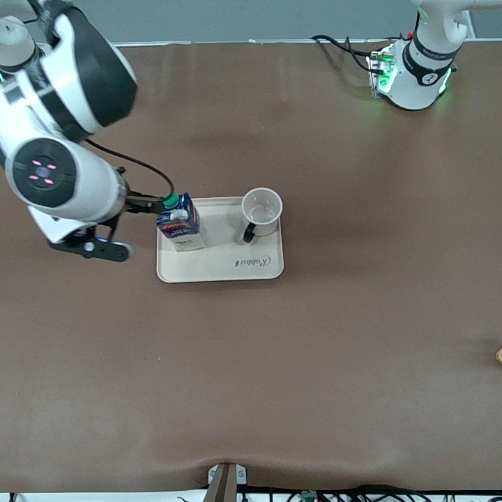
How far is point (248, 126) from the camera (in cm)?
124.1
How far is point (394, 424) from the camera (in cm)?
98.2
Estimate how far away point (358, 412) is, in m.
0.995
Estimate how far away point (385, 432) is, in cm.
97.9
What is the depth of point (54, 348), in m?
1.058
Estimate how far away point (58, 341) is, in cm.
106.4
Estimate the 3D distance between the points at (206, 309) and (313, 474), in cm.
41.5
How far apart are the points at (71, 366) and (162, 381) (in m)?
0.212
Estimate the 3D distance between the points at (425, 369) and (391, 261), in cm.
25.9
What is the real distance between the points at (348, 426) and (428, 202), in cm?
58.8
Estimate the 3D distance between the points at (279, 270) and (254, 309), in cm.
11.2
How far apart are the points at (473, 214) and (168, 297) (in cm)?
78.7
